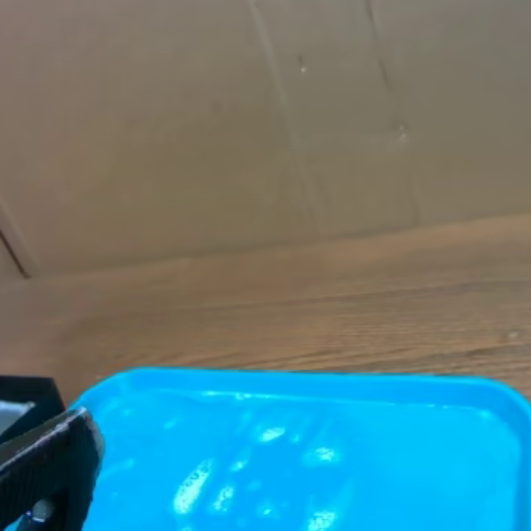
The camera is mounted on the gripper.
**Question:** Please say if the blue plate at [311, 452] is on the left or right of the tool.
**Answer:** left

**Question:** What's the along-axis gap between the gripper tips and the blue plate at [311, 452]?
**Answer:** approx. 18.4cm

